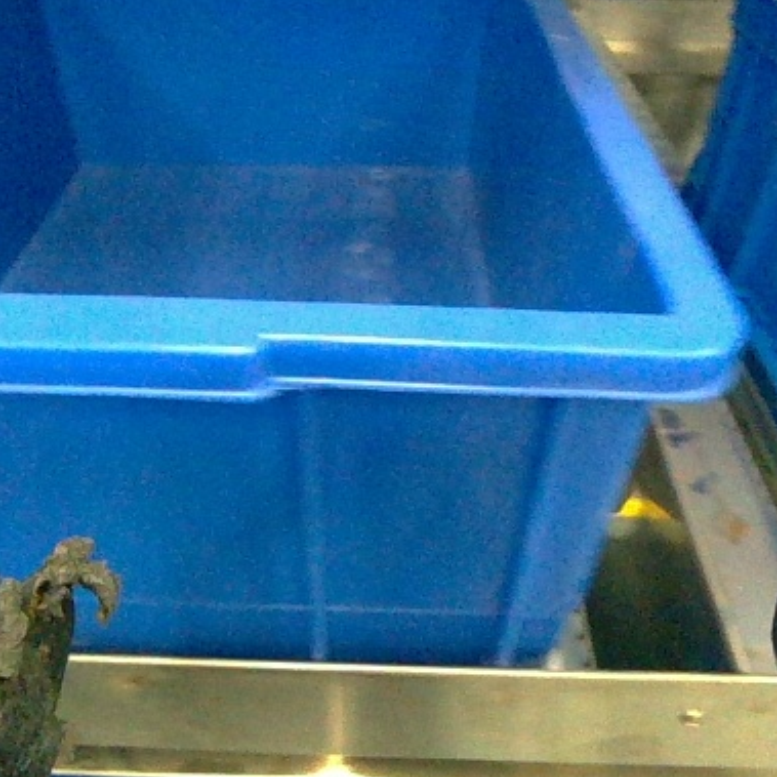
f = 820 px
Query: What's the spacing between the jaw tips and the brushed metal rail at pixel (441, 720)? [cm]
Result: 20.6 cm
